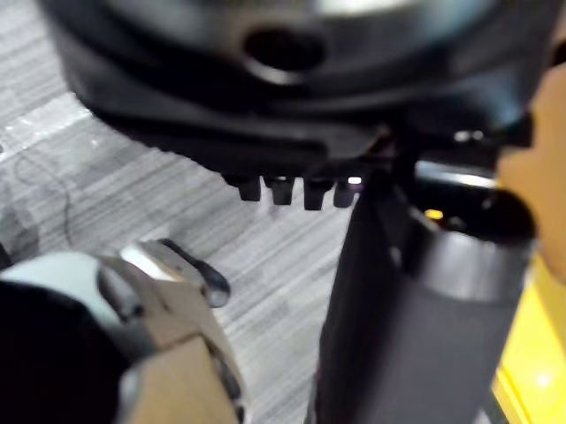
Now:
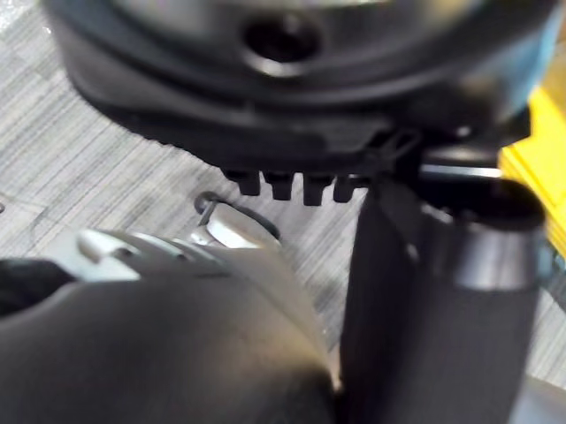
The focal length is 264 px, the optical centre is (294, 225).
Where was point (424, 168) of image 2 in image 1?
moved
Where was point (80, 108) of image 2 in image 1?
[121, 206]
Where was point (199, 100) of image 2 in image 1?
on the gripper
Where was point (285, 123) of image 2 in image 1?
on the gripper
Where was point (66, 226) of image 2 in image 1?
hidden
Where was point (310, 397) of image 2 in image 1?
out of view
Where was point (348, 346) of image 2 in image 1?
on the gripper
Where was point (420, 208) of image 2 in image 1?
on the gripper
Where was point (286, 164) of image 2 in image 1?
on the gripper
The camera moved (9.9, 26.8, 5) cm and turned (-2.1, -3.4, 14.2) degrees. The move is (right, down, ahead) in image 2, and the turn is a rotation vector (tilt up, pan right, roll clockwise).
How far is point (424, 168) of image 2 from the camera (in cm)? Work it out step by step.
Same point in image 1: it moved, so can't triangulate
Depth by eye ≈ 5.1 cm
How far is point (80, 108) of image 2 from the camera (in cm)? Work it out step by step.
Same point in image 1: (121, 206)
Lens distortion: small
Corrected for the turn = (121, 206) rotated by (2.1, 3.4, -14.2) degrees = (142, 237)
Parallax in y = 237 − 108 = 129 px
Pixels from centre = 237 − 225 = 12 px
Depth = (focal length × move down − pixels from centre × move ahead) ÷ parallax = (264 × 26.8 − 12 × 5) ÷ 129 = (7075.2 − 60) ÷ 129 = 7015.2 ÷ 129 = 54.4 cm
